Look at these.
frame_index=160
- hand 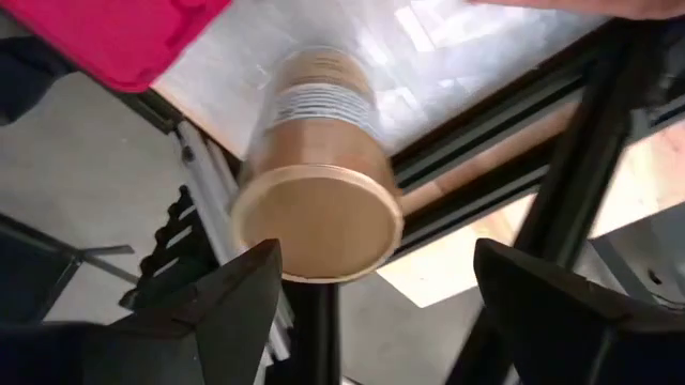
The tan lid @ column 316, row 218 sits 0.122 meters from the camera.
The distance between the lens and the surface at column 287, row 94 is 0.142 meters.
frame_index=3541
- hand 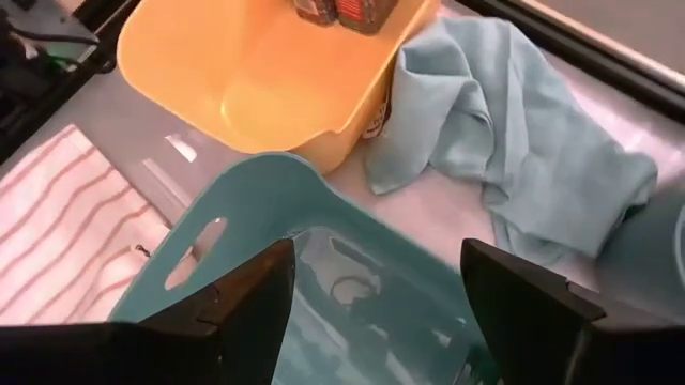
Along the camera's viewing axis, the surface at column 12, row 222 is 0.358 meters out.
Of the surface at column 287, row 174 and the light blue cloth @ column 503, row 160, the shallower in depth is the surface at column 287, row 174.
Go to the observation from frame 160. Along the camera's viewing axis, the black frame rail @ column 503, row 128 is 0.209 meters out.
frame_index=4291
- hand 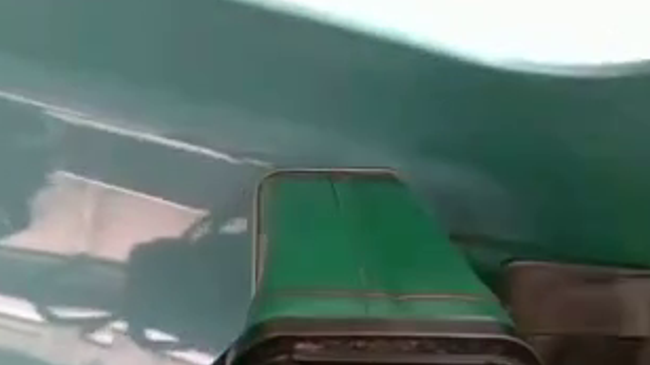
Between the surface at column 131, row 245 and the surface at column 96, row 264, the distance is 0.011 meters.
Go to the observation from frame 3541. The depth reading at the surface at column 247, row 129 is 0.356 meters.
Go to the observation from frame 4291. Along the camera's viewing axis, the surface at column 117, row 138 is 0.180 meters out.
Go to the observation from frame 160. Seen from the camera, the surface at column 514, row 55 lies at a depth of 0.196 meters.
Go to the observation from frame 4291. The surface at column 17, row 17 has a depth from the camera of 0.169 meters.
